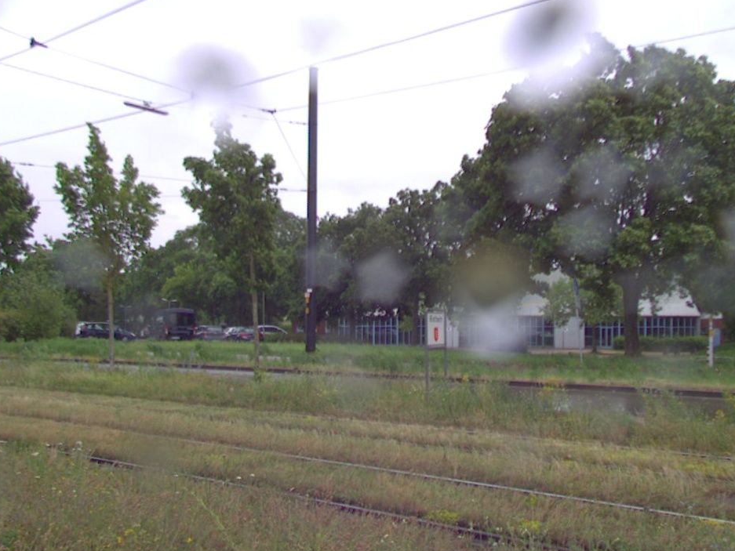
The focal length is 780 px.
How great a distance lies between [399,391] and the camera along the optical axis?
548 inches

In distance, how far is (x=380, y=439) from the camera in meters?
10.3

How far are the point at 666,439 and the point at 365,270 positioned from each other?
42.5 m

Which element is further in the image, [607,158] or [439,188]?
[439,188]

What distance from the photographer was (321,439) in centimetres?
958

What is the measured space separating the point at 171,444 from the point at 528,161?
25503mm

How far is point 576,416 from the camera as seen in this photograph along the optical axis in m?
11.1

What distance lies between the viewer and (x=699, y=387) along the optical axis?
16.8 metres

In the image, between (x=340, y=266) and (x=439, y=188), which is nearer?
(x=439, y=188)

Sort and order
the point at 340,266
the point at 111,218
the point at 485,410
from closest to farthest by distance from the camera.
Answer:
1. the point at 485,410
2. the point at 111,218
3. the point at 340,266

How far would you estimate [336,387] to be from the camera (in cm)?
1518

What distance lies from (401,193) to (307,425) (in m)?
36.0

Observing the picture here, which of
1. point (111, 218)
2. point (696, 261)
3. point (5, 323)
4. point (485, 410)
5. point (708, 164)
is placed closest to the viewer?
point (485, 410)

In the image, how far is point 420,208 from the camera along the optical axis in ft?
155

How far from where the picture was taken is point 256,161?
18.7 metres

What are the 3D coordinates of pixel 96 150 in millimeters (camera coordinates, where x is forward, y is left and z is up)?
(20835, 7201, 3216)

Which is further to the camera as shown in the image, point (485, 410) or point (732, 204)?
point (732, 204)

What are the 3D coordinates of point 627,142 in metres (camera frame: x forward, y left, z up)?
(27.22, -8.92, 4.43)

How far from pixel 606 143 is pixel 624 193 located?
335 cm

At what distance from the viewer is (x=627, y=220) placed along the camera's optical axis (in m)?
32.7

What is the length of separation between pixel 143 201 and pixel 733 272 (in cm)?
2098

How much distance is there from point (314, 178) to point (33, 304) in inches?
860

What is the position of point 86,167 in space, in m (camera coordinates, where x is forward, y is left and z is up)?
(21.05, 7.56, 2.81)
